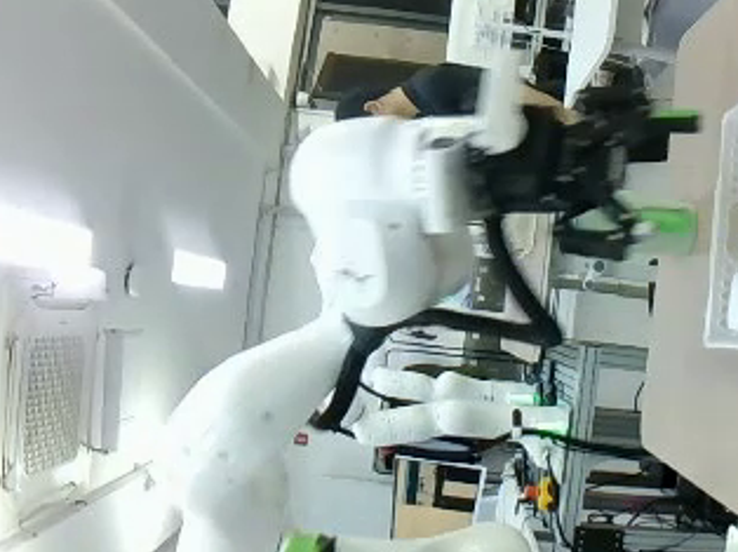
[request] Determine whether the surface at column 210, row 106 is positioned farther from the camera than the surface at column 125, row 55.
[reply] Yes.
[request] I'd like the distance from the camera to the surface at column 262, row 34.
[reply] Roughly 5.89 m.
[request] Based on this photo, what's the distance between the surface at column 233, row 198 and the surface at column 400, row 8?
[reply] Roughly 1.92 m.
[request] I'm wondering how far the surface at column 132, row 226 is from the surface at column 125, row 55.
[reply] Roughly 1.01 m.
[request] Can you measure the surface at column 210, row 106 to the surface at column 262, row 34?
[reply] Roughly 0.64 m.
[request] Which has the lower depth value, the surface at column 233, row 198 or the surface at column 172, row 327?
[reply] The surface at column 172, row 327.
